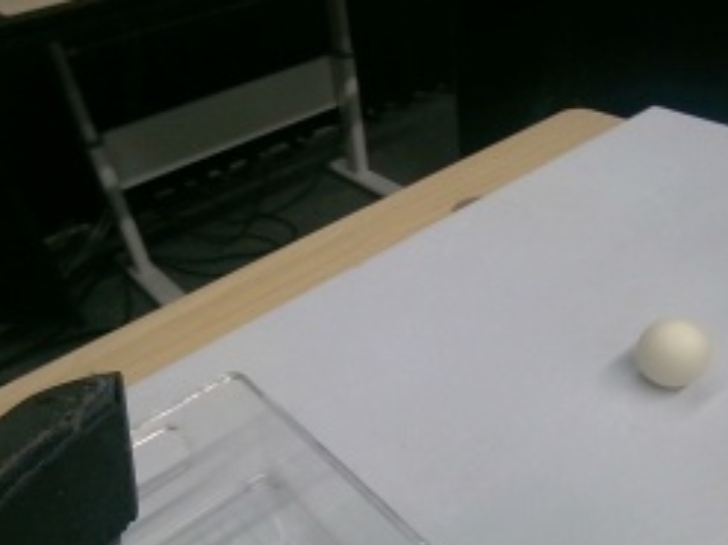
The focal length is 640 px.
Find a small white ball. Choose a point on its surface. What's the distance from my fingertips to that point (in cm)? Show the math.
Where the fingertips would meet: at (443, 396), depth ≈ 11.4 cm
Small white ball: at (673, 346), depth ≈ 36.0 cm
Forward = object depth - fingertip depth = 36.0 - 11.4 = 24.6 cm
Right of the fingertips ≈ 15.1 cm
Down from the fingertips ≈ -1.2 cm
Distance = √(forward² + right² + down²) = √(24.6² + 15.1² + (-1.2)²) = 28.9 cm
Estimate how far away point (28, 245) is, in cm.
130.7
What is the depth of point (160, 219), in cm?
208.9
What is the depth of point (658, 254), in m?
0.48
